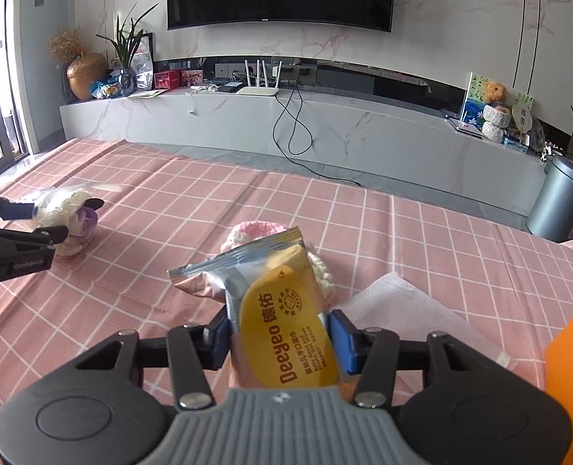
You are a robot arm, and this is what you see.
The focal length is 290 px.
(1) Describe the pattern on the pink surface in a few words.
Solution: A grid of pale lines
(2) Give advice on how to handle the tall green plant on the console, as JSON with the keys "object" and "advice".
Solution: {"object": "tall green plant", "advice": "Lift it by its container, keep it upright and avoid bending the leaves."}
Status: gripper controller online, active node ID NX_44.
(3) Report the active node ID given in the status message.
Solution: NX_44
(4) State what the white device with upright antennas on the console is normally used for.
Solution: It is normally used to provide a wireless internet connection.
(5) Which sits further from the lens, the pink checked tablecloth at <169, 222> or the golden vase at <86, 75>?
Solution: the golden vase
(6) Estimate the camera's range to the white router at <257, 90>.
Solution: about 135.9 centimeters
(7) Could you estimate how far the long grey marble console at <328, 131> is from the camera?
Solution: about 130.7 centimeters
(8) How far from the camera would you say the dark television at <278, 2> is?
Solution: about 111.9 centimeters
